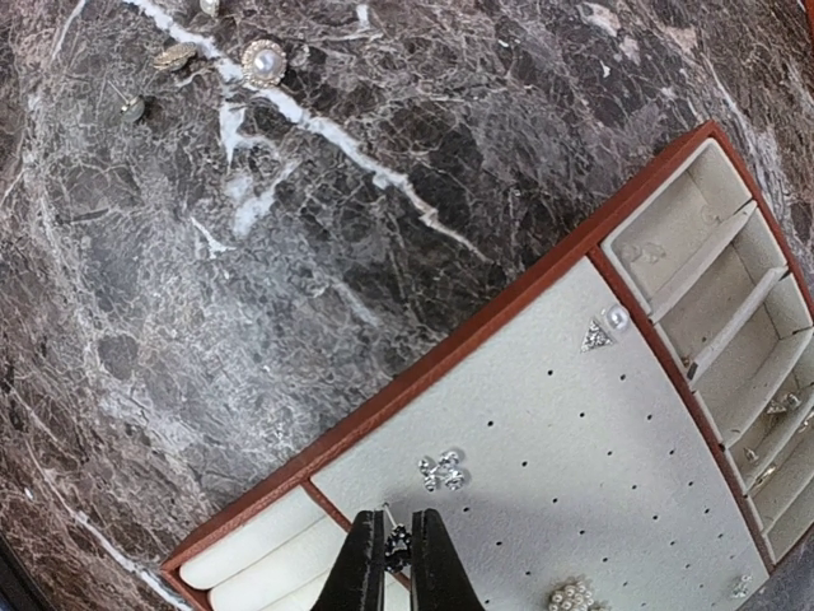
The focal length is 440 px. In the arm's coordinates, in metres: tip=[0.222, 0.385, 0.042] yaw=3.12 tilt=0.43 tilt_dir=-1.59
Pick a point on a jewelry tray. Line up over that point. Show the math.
Jewelry tray: at (628, 463)
Going straight down, the gripper lands at: (396, 527)
Error right in the picture ≈ 0.061 m
Error up in the picture ≈ 0.009 m
Picture right, in the arm's axes = (cos(yaw), sin(yaw)) = (cos(3.12), sin(3.12)) = (-1.000, 0.022)
Picture up, in the arm's axes = (-sin(yaw), cos(yaw)) = (-0.022, -1.000)
Move = error right × picture right + error up × picture up = 0.061 × (-1.000, 0.022) + 0.009 × (-0.022, -1.000) = (-0.061, -0.008) m
Target = tip + move = (0.222, 0.385) + (-0.061, -0.008) = (0.161, 0.377) m
Distance to move = √((-0.061)² + (-0.008)²) = 0.062 m
Lined up before the move (within 0.02 m)? 0.062 ≥ 0.02, so no
